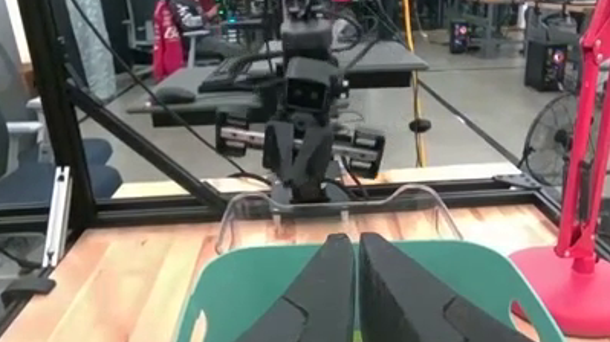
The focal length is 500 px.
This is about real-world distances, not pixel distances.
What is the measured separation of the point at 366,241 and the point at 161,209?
77.2 centimetres

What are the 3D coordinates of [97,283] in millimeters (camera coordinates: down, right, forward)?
(149, -275, 655)

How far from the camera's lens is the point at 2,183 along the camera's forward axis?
180.5cm

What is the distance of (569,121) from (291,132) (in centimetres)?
265.8

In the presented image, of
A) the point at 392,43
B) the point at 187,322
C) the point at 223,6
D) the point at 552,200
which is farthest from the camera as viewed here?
the point at 223,6

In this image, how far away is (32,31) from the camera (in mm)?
684

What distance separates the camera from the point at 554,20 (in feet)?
17.90

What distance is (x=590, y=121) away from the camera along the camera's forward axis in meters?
0.50

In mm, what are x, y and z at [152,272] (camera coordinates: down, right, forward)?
(138, -208, 672)

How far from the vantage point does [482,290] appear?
1.478 feet

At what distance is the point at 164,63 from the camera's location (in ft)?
16.05

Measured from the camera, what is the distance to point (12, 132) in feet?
6.75

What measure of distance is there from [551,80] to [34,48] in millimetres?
5522

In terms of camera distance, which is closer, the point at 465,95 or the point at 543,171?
the point at 543,171

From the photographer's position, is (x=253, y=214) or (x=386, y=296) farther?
(x=253, y=214)

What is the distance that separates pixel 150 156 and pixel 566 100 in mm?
2560

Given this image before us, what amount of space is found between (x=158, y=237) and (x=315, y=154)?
1.170ft

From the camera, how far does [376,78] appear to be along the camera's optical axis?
4.166 ft

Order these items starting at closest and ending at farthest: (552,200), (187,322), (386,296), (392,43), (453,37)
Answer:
(386,296)
(187,322)
(552,200)
(392,43)
(453,37)

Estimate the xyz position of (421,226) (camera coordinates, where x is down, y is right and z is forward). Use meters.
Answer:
(0.085, 0.178, 0.755)

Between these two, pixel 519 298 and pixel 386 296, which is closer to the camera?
pixel 386 296

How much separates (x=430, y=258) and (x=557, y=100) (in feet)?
8.43

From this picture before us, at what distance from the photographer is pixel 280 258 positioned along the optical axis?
46.8 cm
